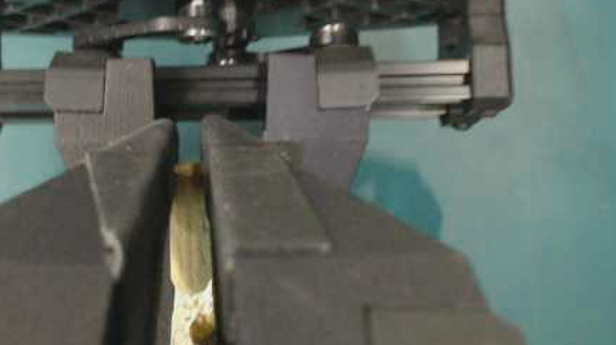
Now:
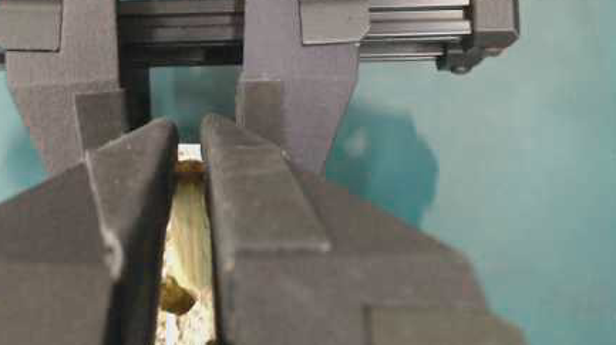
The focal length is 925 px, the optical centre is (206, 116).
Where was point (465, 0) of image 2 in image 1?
[465, 68]
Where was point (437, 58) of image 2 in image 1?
[441, 116]
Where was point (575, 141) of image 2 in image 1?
[569, 192]
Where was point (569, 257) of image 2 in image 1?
[565, 299]
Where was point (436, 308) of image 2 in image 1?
on the gripper
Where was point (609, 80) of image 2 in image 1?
[600, 136]
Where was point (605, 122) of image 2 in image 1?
[596, 175]
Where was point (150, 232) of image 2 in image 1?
on the gripper
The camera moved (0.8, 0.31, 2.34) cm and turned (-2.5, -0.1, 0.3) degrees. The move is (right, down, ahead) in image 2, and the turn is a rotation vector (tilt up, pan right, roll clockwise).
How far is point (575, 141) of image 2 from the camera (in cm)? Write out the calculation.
Match in image 1: (569, 192)
Lens distortion: small
Without the rotation = (569, 192) rotated by (2.5, 0.1, -0.3) degrees = (570, 150)
Parallax in y = 150 - 141 = 9 px, too small to triangulate
Depth ≈ 24.8 cm
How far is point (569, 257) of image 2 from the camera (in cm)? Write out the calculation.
Match in image 1: (565, 299)
Lens distortion: small
Without the rotation = (565, 299) rotated by (2.5, 0.1, -0.3) degrees = (565, 256)
Parallax in x = 565 - 569 = -4 px, too small to triangulate
Depth ≈ 23.0 cm
